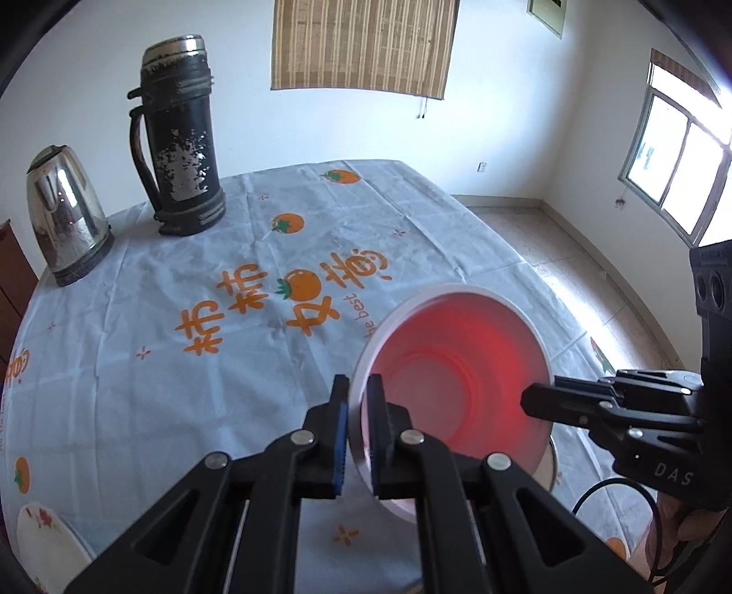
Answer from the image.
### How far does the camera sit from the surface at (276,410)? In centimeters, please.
About 23.4 cm.

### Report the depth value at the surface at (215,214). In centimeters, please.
The camera is 40.4 cm from the surface at (215,214).

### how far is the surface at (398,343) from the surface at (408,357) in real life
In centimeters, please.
About 1.4 cm.

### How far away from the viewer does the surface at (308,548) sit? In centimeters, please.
It's about 15.8 cm away.

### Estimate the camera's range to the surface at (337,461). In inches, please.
2.9 in from the camera.

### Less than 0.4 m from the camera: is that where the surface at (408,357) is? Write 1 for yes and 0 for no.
1

